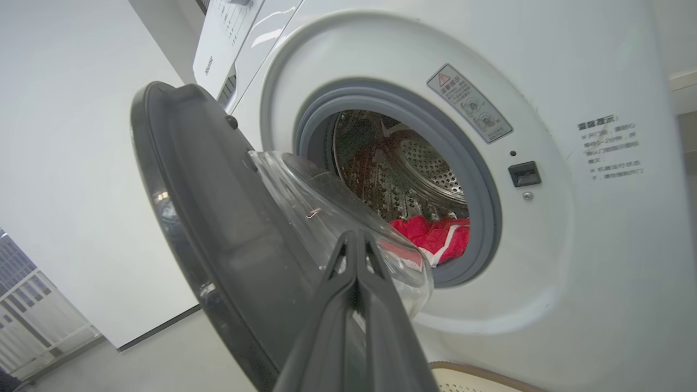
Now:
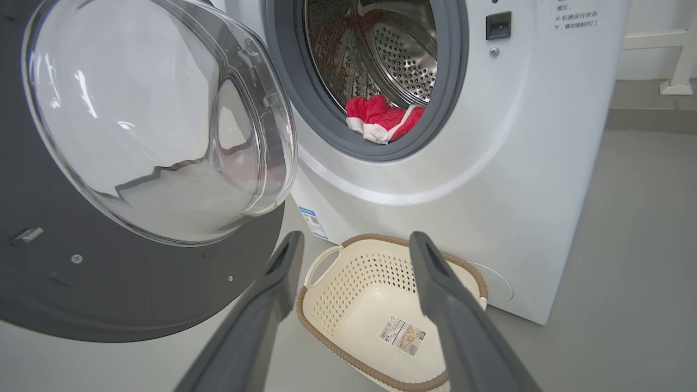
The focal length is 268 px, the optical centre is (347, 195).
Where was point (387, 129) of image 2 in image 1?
[433, 253]
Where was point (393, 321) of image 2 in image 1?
out of view
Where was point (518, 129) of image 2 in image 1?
[586, 270]
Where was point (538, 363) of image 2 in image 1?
out of view
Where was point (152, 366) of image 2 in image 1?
out of view
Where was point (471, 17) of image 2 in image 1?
[492, 169]
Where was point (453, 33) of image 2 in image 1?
[478, 181]
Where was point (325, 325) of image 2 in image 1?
out of view
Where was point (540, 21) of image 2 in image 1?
[571, 174]
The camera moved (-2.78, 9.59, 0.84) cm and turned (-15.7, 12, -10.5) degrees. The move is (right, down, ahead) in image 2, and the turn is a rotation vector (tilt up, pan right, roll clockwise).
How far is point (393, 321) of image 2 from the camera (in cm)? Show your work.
Match in image 1: out of view, so can't triangulate
Estimated depth ≈ 52.1 cm
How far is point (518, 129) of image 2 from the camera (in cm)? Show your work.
Match in image 1: (586, 270)
Lens distortion: small
Without the rotation = (586, 270) rotated by (15.7, -12, 10.5) degrees = (484, 220)
Shift in y = 220 - 129 = 91 px
Pixels from centre = 220 - 195 = 25 px
Depth = (focal length * move down - pixels from centre * move ahead) / shift = (268 * 9.59 - 25 * 0.84) / 91 = (2570.12 - 21) / 91 = 2549.12 / 91 = 28.0 cm
